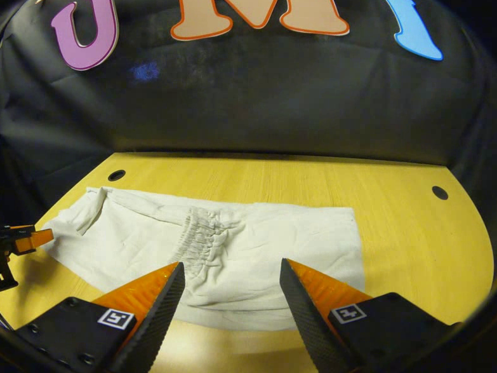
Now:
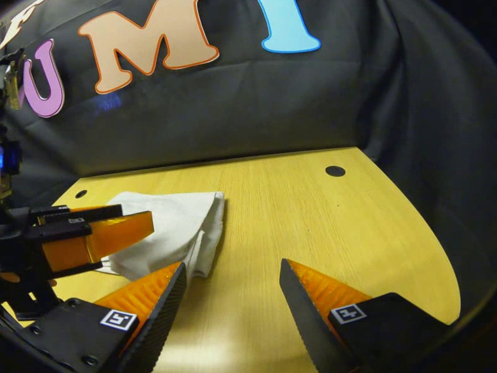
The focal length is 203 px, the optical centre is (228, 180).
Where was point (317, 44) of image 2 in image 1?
[440, 55]
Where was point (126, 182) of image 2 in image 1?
[185, 166]
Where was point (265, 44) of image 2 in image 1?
[397, 37]
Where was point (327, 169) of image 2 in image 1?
[433, 189]
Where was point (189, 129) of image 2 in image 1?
[295, 111]
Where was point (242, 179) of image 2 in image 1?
[356, 188]
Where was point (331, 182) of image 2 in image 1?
[438, 206]
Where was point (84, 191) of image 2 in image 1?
[122, 172]
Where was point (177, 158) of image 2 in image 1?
[265, 146]
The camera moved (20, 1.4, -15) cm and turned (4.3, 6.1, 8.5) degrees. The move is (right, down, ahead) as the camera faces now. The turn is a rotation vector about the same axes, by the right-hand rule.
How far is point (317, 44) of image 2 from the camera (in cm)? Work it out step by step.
Match in image 1: (440, 55)
Lens distortion: too large to triangulate
Estimated depth ≈ 39.9 cm
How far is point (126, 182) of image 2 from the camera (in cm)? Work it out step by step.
Match in image 1: (185, 166)
Lens distortion: too large to triangulate
Estimated depth ≈ 68.4 cm
